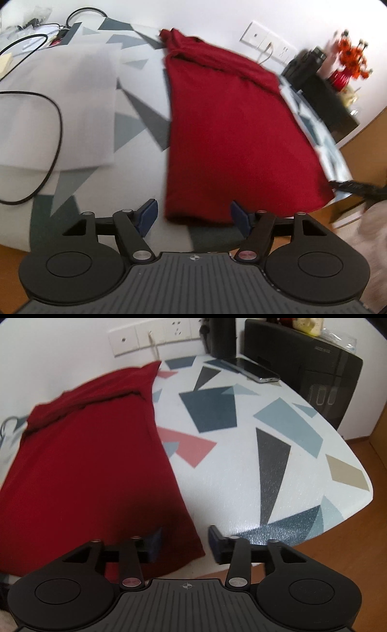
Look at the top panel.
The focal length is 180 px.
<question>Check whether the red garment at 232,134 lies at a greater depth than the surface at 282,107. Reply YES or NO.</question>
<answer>NO</answer>
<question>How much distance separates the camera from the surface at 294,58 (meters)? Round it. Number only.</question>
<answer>0.63</answer>
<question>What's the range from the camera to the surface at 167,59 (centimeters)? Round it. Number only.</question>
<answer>34</answer>
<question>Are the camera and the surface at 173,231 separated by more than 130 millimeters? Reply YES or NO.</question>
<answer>YES</answer>
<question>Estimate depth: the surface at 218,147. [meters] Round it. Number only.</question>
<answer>0.26</answer>
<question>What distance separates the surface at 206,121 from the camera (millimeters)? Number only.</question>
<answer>282</answer>
